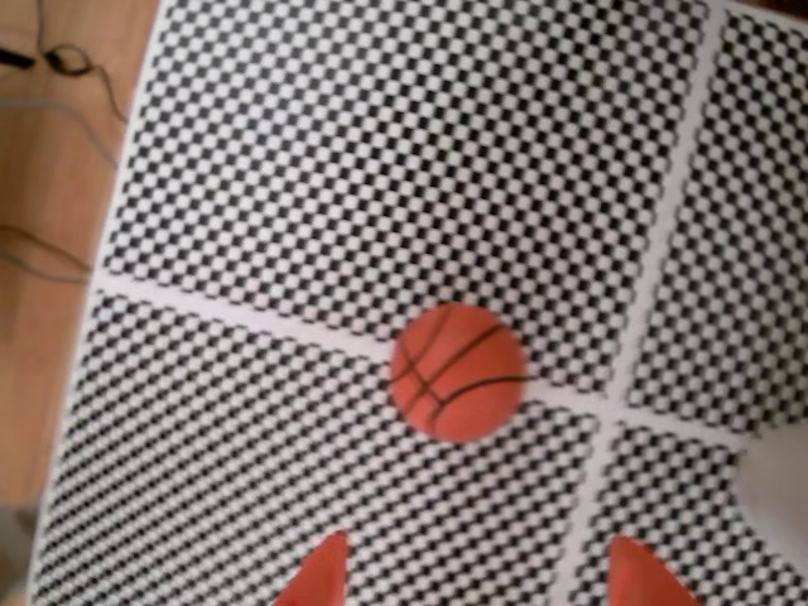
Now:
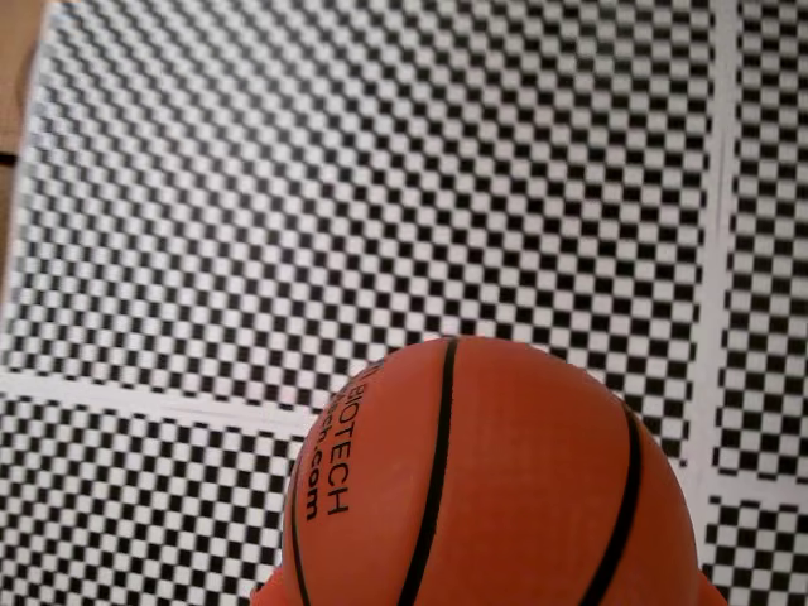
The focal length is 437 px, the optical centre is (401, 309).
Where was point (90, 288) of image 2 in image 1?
[182, 216]
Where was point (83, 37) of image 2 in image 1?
out of view
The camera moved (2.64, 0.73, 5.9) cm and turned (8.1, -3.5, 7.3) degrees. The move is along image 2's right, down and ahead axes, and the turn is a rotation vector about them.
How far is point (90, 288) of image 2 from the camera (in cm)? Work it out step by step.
In image 1: (182, 216)
Lens distortion: small
Without the rotation = (182, 216) rotated by (-8.1, 3.5, -7.3) degrees = (212, 306)
Shift in x = 212 - 90 = 122 px
Pixels from centre = 212 - 401 = -189 px
Depth = (focal length * move right - pixels from centre * move ahead) / shift = (437 * 2.64 - (-189) * 5.9) / 122 = (1153.68 - (-1115.1)) / 122 = 2268.78 / 122 = 18.6 cm
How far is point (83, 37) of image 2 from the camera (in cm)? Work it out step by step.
In image 1: out of view, so can't triangulate
Depth by eye ≈ 19.0 cm
